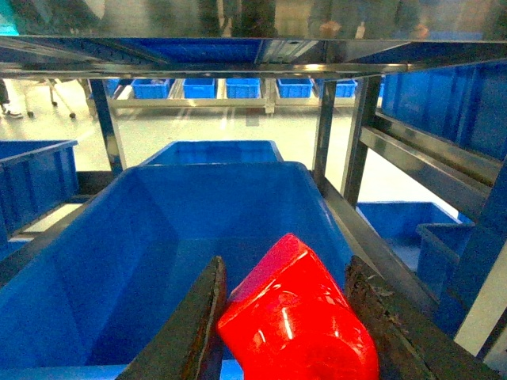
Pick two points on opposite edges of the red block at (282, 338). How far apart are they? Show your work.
Real size ≈ 2.9 cm
Endpoints: (241, 365), (345, 298)
Apparent size = sqrt((345 - 241)^2 + (365 - 298)^2) = 124 px
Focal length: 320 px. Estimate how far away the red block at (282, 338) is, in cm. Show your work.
Depth = focal length * real size / apparent size = 320 * 2.9 / 124 = 7.5 cm
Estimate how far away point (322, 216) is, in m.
0.412
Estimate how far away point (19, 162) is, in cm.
76.7
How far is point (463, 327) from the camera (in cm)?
33.0
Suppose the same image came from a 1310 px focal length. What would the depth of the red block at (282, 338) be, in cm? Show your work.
Depth = focal length * real size / apparent size = 1310 * 2.9 / 124 = 30.6 cm
